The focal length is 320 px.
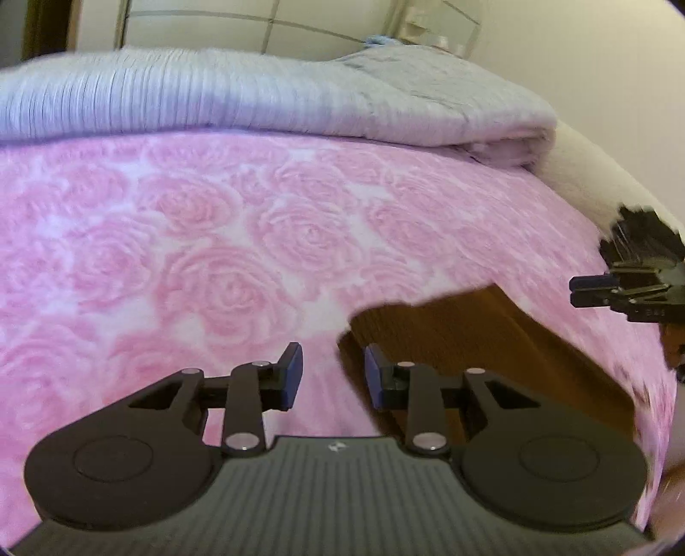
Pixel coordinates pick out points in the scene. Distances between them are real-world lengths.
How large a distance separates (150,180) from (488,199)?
57.1 centimetres

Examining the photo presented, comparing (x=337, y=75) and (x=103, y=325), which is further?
(x=337, y=75)

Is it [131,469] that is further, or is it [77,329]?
[77,329]

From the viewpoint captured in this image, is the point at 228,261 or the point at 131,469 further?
the point at 228,261

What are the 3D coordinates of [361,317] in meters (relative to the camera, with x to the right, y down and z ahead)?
(0.018, 0.035, 0.234)

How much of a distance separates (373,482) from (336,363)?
0.542 ft

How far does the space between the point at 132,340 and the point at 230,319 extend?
7.2 cm

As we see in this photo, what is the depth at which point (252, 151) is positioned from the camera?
42.4 cm

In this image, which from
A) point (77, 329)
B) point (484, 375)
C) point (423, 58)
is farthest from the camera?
point (423, 58)

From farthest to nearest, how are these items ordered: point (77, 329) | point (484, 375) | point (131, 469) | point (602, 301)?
point (602, 301)
point (77, 329)
point (484, 375)
point (131, 469)

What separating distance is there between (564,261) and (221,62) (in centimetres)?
70.6

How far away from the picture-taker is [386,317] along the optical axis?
0.238 meters

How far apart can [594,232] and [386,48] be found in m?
0.953

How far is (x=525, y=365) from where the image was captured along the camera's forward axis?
8.89 inches

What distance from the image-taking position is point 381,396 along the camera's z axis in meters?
0.099

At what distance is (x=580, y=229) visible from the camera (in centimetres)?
69.9

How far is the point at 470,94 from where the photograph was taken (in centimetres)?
71.1

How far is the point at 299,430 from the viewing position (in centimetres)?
16.6

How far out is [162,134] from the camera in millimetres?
399

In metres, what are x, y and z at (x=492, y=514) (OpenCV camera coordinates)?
(0.025, 0.039, 0.035)

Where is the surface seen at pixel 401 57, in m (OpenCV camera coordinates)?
(0.215, -0.715, 0.874)

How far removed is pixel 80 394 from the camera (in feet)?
0.432

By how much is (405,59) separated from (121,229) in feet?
3.275
